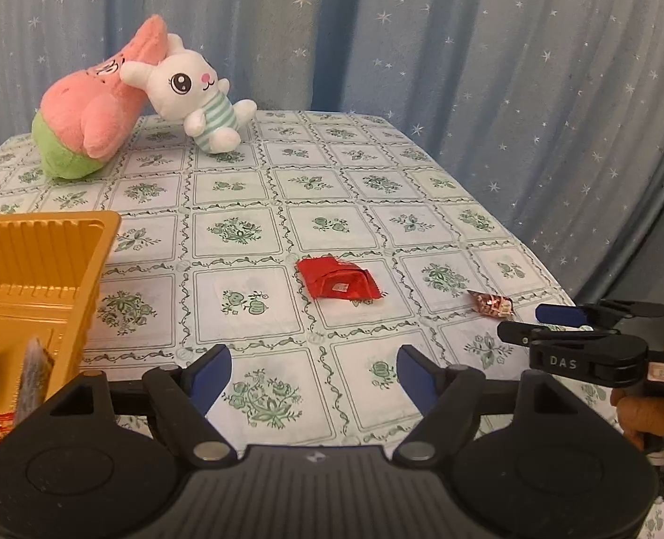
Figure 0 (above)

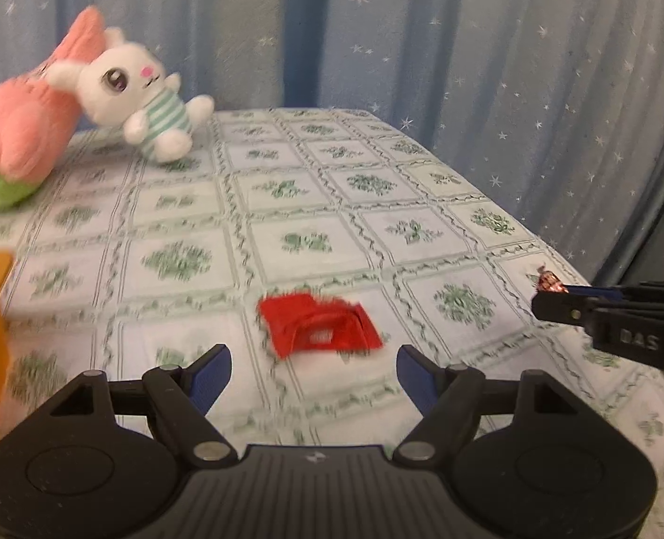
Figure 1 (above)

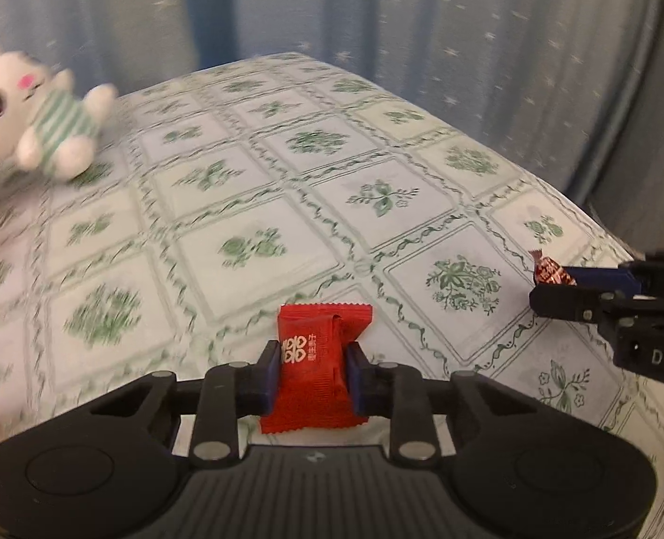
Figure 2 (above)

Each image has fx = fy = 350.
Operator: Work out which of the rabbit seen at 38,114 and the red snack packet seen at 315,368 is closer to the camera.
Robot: The red snack packet is closest.
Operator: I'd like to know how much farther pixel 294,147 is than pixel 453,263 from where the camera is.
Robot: Looks like 68 millimeters.
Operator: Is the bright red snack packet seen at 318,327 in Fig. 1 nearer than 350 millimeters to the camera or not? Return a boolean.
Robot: True
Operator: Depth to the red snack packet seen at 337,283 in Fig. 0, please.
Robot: The red snack packet seen at 337,283 in Fig. 0 sits about 294 millimeters away.
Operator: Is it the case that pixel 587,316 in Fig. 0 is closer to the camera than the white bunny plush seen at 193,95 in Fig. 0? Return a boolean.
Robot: True
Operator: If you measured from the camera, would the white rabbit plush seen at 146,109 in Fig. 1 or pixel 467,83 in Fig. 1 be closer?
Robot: The white rabbit plush seen at 146,109 in Fig. 1 is closest.
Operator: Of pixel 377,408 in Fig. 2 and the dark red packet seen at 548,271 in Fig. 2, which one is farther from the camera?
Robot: The dark red packet seen at 548,271 in Fig. 2, I'd say.
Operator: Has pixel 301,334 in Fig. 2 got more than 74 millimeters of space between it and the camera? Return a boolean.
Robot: True
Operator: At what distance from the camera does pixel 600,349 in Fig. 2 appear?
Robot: Roughly 172 millimeters.
